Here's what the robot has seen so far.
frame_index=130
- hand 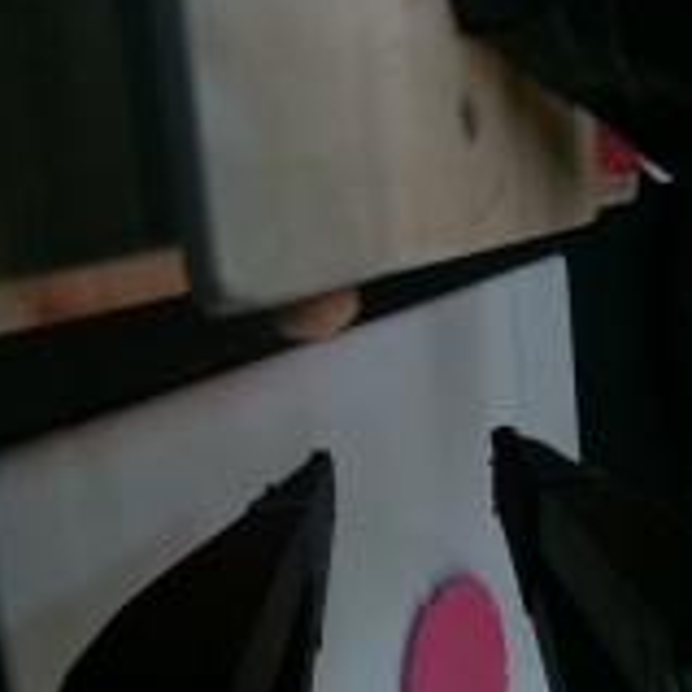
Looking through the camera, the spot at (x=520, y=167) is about 172 mm away.
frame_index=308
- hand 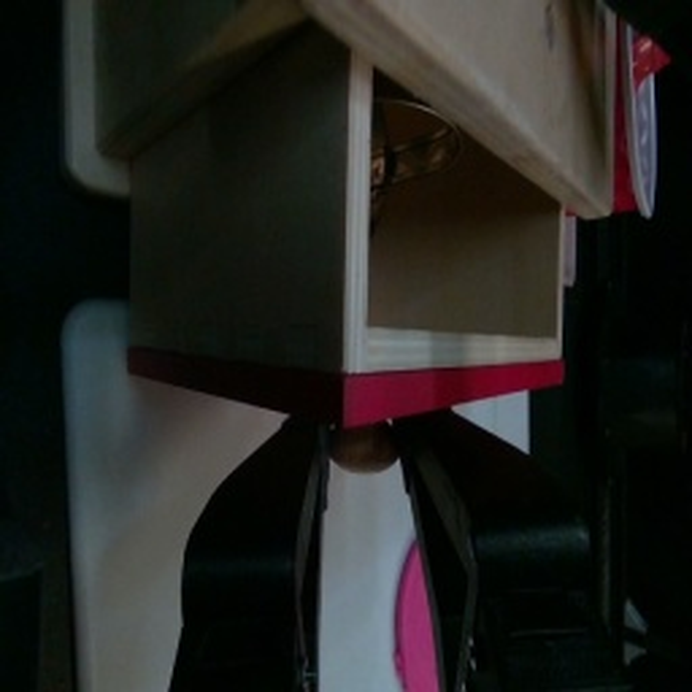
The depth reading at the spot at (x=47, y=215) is 116 mm.
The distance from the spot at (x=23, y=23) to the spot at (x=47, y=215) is 37 mm.
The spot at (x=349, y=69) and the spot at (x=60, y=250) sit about 97 mm from each other.
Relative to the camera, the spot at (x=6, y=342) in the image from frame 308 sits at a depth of 111 mm.
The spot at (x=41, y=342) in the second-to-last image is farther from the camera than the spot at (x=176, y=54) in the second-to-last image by 83 mm.
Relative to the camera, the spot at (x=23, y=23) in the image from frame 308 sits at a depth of 111 mm.
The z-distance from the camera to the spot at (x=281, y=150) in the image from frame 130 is 114 mm.
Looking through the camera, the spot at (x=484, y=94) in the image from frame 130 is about 160 mm away.
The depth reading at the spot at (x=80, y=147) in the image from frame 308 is 116 mm.
